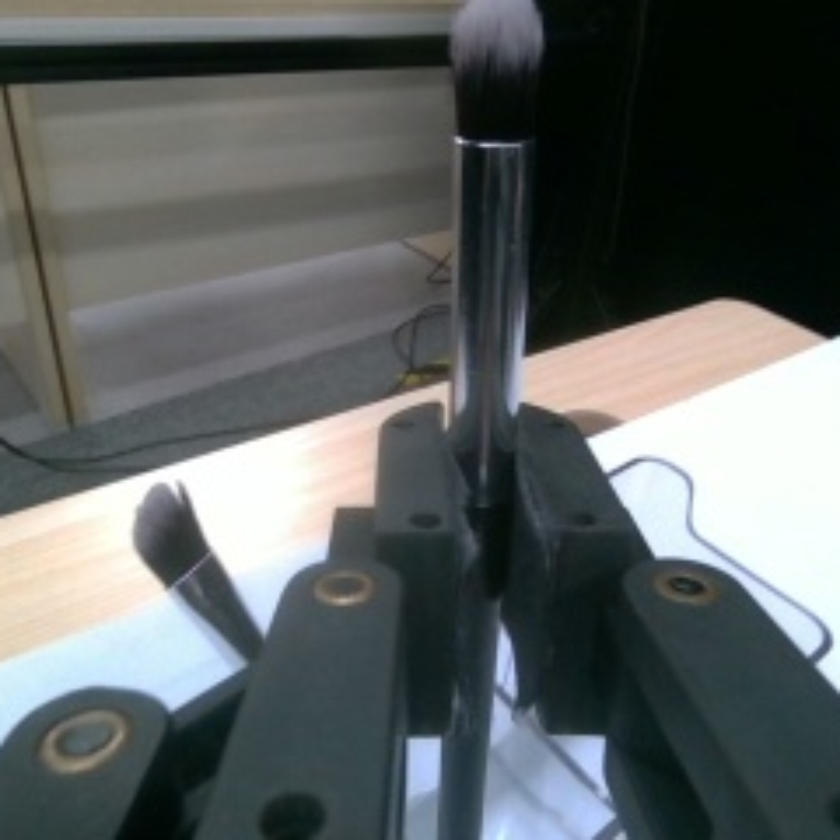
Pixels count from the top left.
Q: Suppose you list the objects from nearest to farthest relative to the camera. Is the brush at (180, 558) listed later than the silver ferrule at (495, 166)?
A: yes
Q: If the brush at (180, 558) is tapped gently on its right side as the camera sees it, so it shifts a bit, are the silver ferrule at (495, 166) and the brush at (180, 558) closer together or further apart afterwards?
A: further apart
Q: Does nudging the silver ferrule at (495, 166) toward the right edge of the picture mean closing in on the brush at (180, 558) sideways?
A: no
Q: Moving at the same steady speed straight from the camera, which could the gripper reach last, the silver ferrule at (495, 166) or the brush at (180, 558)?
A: the brush
